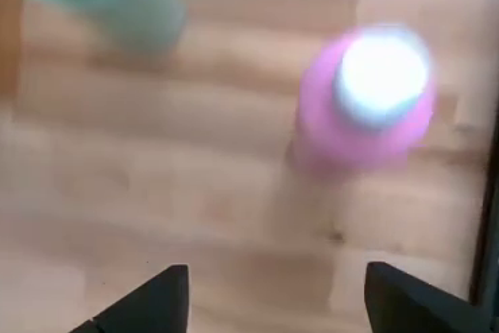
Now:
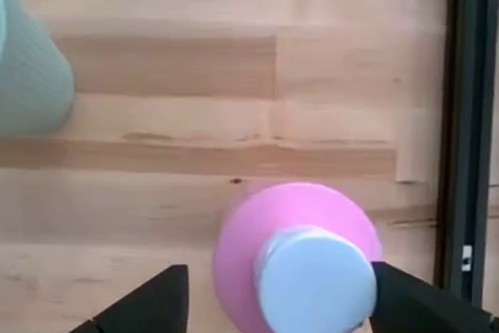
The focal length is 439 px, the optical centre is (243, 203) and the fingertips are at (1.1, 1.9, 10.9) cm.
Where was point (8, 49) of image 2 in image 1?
out of view
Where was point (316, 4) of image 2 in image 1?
out of view
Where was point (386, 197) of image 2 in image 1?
[442, 138]
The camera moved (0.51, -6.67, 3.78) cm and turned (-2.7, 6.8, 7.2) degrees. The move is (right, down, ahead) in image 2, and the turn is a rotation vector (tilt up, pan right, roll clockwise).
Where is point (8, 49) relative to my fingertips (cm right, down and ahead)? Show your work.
Same point in image 1: out of view, so can't triangulate
Depth ≈ 15.0 cm
Right of the camera = (x − centre x) × depth / focal length = (8 − 243) × 15.0 / 439 = -8.0 cm
Down from the camera = (y − centre y) × depth / focal length = (49 − 203) × 15.0 / 439 = -5.3 cm
From the fingertips = (right, down, depth) − fingertips = (-8.0, -5.3, 15.0) − (1.1, 1.9, 10.9) = (-9.1, -7.2, 4.1) cm
Between the fingers? no
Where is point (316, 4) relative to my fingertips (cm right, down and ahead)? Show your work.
Same point in image 1: out of view, so can't triangulate
Depth ≈ 25.5 cm
Right of the camera = (x − centre x) × depth / focal length = (316 − 243) × 25.5 / 439 = 4.2 cm
Down from the camera = (y − centre y) × depth / focal length = (4 − 203) × 25.5 / 439 = -11.6 cm
From the fingertips = (right, down, depth) − fingertips = (4.2, -11.6, 25.5) − (1.1, 1.9, 10.9) = (3.1, -13.5, 14.6) cm
Between the fingers? no
